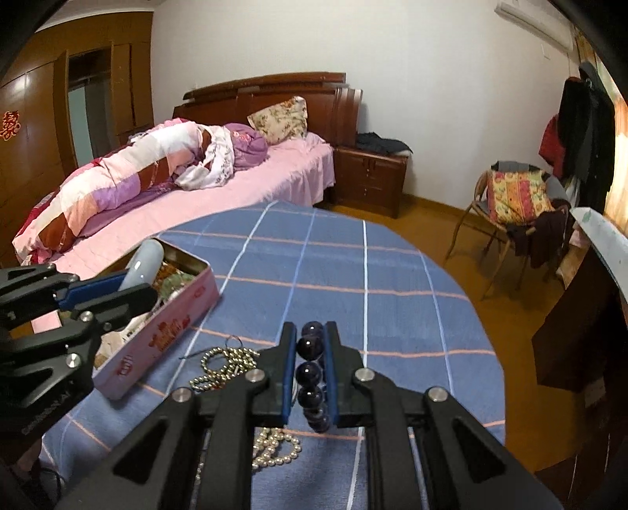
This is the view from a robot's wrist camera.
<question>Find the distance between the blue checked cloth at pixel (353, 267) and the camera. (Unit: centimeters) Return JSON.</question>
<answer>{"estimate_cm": 32.9}</answer>
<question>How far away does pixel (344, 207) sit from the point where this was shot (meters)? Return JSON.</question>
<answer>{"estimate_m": 1.789}</answer>
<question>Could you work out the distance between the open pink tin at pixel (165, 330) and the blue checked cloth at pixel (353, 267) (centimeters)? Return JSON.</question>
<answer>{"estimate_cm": 25.0}</answer>
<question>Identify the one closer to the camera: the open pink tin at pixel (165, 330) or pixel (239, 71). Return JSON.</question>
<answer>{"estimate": "open pink tin at pixel (165, 330)"}</answer>
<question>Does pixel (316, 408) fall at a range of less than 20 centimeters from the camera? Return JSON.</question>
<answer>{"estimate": true}</answer>
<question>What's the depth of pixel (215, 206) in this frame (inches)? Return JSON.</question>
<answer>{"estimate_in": 32.7}</answer>
